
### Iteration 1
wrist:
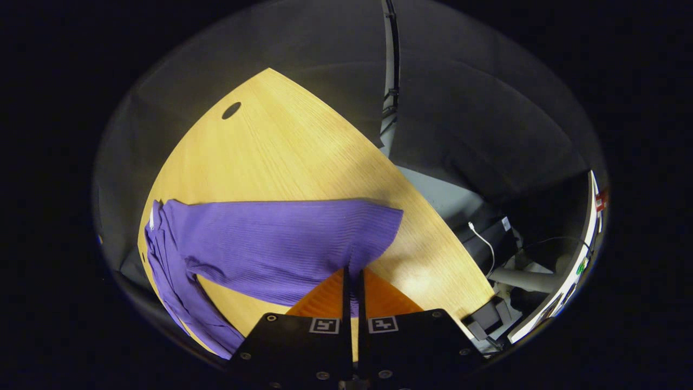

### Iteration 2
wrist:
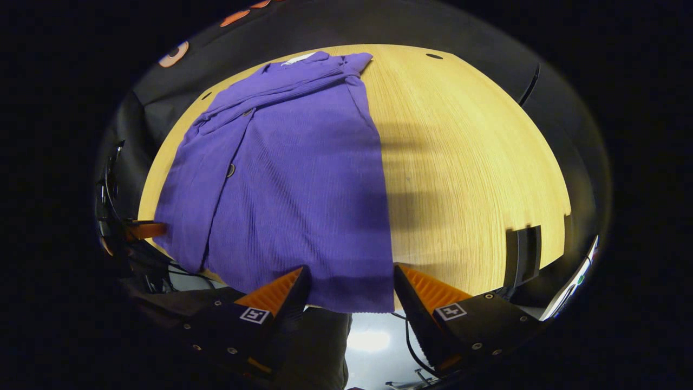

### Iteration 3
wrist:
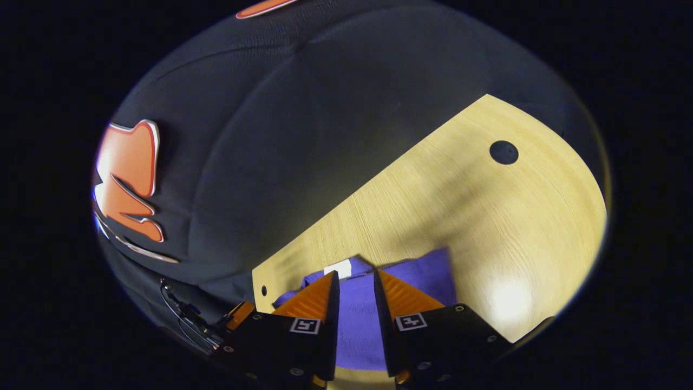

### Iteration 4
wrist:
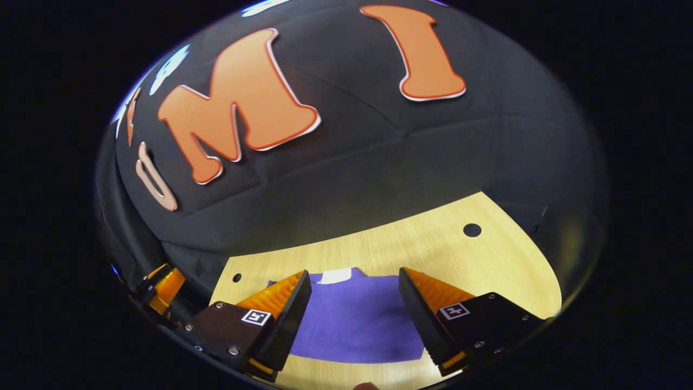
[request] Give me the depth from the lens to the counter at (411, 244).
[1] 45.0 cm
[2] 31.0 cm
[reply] 1
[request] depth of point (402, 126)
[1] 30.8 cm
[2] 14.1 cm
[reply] 1
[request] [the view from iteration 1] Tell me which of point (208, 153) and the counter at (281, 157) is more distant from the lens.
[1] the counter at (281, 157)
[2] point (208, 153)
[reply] 2
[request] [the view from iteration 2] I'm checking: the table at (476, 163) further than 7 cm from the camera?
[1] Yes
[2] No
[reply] 1
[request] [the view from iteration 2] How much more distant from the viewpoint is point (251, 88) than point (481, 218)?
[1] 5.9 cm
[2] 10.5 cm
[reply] 2
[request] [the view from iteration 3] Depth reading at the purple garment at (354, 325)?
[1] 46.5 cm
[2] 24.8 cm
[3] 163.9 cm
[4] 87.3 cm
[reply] 2
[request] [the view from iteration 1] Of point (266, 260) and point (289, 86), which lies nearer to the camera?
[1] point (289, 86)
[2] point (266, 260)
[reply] 2
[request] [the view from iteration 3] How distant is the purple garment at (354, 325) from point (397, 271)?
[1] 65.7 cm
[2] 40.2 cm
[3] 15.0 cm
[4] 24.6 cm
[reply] 3
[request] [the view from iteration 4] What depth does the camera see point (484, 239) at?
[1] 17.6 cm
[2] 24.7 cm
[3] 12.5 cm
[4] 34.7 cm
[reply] 4
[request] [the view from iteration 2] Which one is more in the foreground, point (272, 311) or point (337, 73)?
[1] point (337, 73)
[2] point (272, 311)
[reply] 2
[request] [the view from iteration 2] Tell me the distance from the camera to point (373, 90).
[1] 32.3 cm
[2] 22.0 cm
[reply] 2
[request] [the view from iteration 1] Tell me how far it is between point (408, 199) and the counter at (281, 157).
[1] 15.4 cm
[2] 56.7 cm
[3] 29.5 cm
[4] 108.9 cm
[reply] 1
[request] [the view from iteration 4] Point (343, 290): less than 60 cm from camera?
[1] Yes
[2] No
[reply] 1
